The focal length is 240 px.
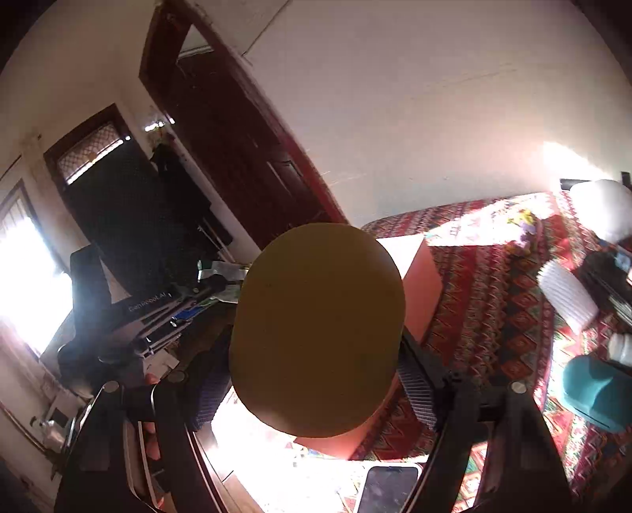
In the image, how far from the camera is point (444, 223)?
568 mm

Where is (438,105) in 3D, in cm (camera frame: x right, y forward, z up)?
(33.8, 49.7, 42.0)

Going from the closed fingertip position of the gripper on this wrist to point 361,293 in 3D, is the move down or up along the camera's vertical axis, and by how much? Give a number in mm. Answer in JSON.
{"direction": "up", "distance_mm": 24}

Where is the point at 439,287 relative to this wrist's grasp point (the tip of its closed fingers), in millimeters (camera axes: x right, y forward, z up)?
(230, 275, -12)

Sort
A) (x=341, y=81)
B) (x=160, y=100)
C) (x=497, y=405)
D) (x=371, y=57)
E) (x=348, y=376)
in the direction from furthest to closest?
(x=160, y=100), (x=341, y=81), (x=371, y=57), (x=348, y=376), (x=497, y=405)

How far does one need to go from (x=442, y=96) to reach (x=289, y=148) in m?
0.653

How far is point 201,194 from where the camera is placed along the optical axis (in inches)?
72.54

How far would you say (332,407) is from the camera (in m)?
0.088

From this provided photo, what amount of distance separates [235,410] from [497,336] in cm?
53.3

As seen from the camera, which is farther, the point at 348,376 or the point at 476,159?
the point at 476,159

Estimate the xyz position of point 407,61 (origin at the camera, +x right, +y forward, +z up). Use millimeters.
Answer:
(252, 453, 532)

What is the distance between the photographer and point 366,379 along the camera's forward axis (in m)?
0.090

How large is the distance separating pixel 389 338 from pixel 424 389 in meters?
0.027

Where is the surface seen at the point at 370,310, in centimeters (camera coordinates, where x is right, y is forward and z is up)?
(2.3, 9.6, -2.0)

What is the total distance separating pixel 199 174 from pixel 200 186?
0.163m

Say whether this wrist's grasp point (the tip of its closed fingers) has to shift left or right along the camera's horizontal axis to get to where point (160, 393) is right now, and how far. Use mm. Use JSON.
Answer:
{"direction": "left", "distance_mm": 54}

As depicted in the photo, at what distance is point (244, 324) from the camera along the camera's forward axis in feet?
0.315

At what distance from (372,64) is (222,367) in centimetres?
76.7

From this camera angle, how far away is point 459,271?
418 mm

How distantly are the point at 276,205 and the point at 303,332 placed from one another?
1.856m

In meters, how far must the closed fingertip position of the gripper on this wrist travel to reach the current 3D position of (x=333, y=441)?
0.219

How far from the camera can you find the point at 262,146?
1765 mm

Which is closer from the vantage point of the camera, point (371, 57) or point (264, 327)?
point (264, 327)

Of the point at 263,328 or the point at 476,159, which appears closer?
the point at 263,328

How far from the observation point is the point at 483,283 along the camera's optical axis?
36.1cm

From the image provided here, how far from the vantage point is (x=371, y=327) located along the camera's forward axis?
94mm

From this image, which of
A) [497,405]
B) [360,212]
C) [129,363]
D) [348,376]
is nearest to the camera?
[497,405]
